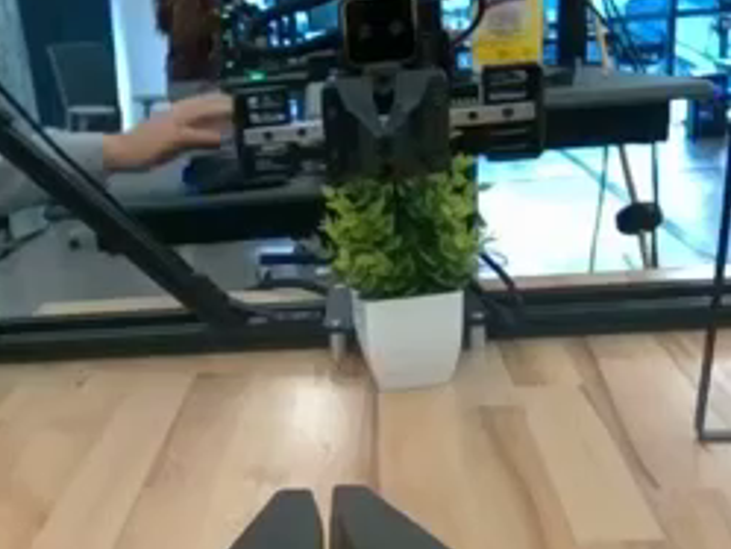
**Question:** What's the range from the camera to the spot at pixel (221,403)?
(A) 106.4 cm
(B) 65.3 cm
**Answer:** (B)

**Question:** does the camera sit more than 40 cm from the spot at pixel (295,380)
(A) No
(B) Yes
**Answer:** (B)

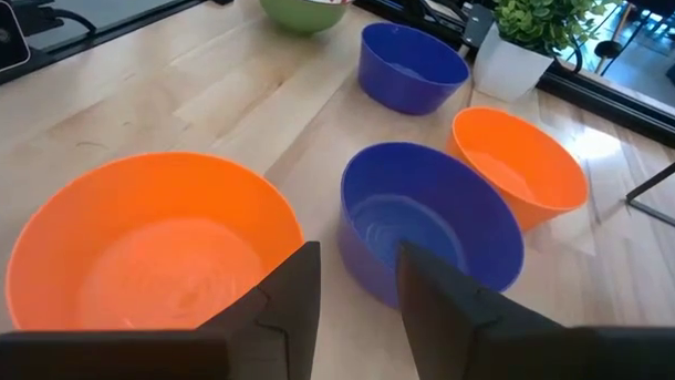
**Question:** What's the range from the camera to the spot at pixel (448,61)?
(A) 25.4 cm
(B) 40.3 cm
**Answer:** (B)

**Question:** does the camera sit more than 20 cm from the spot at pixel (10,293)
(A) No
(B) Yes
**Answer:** (A)

